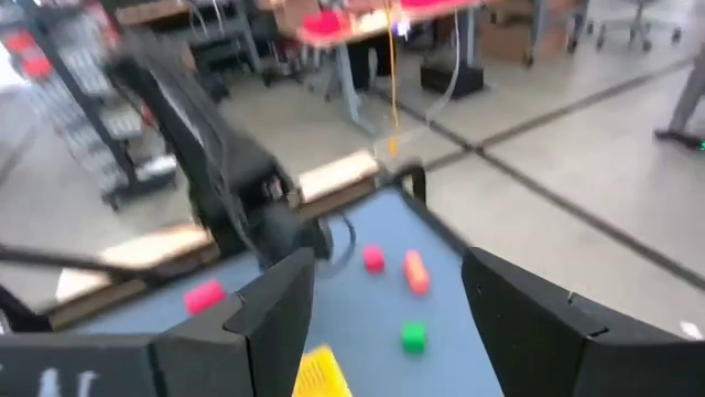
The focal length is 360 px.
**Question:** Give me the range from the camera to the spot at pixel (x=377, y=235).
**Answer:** about 27.7 inches

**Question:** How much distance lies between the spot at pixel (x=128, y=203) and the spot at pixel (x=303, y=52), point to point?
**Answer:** about 99.4 inches

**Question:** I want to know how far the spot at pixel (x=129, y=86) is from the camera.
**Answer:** about 18.8 inches

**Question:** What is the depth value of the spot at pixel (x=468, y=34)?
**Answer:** about 118.3 inches

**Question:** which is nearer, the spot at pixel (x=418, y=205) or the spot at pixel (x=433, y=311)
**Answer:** the spot at pixel (x=433, y=311)

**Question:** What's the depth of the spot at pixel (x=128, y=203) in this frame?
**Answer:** about 94.6 inches

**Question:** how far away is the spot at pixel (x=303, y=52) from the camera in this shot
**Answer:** about 157.7 inches

